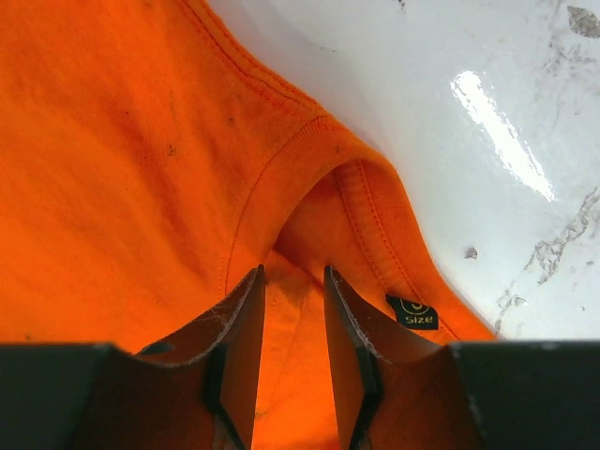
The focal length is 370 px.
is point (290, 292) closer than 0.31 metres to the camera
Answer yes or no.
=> yes
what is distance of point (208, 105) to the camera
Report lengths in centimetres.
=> 12.9 centimetres
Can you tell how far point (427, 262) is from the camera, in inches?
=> 5.7 inches
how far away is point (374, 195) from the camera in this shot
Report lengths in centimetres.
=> 13.8 centimetres
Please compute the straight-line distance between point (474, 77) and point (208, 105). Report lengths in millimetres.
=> 90 millimetres
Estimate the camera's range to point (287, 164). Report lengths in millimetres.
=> 127 millimetres
